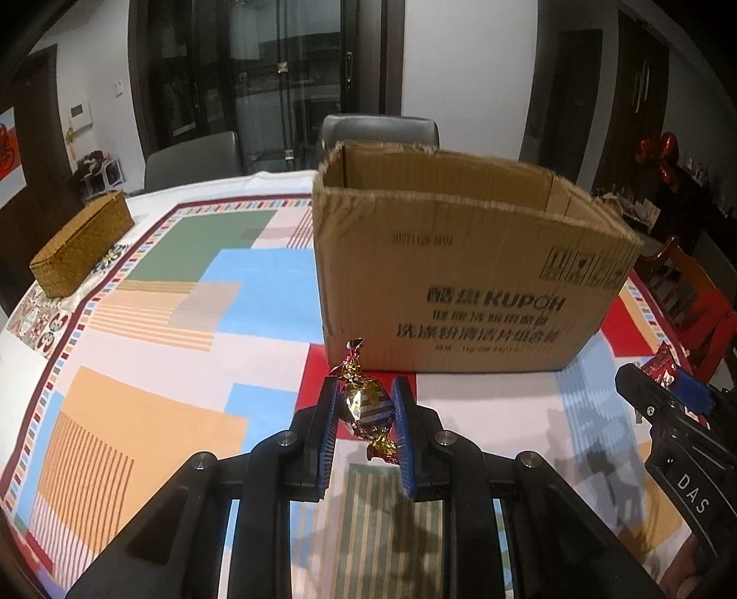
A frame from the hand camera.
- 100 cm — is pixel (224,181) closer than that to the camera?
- yep
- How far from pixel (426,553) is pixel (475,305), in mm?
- 173 mm
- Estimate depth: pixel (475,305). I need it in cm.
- 17.3 cm
